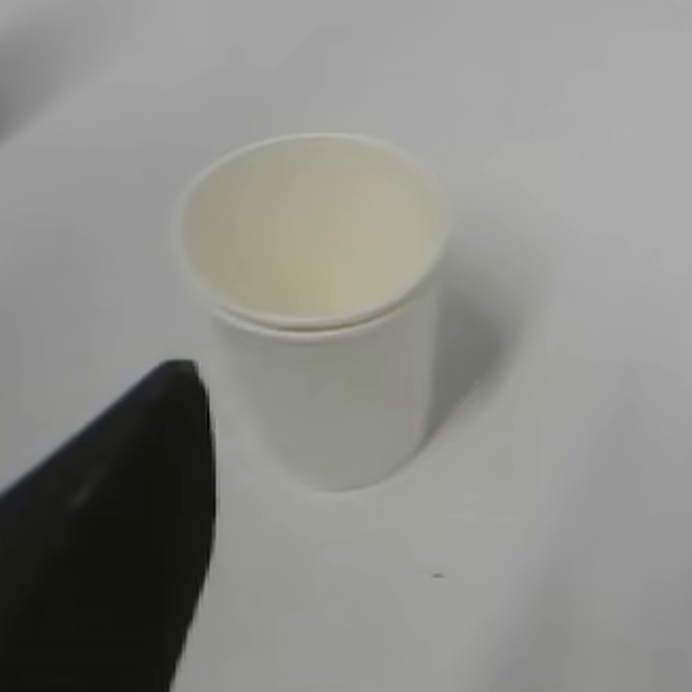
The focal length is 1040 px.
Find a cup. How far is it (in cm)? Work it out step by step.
Position in the image: (307, 233)
Opposite edges: (275, 138), (399, 464)
Apparent size = sqrt((399 - 275)**2 + (464 - 138)**2) = 349 px
Actual size ~ 10.7 cm
Depth = focal length * actual size / apparent size = 1040 * 10.7 / 349 = 31.9 cm
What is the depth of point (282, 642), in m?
0.285
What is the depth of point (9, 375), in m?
0.352
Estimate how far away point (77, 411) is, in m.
0.341
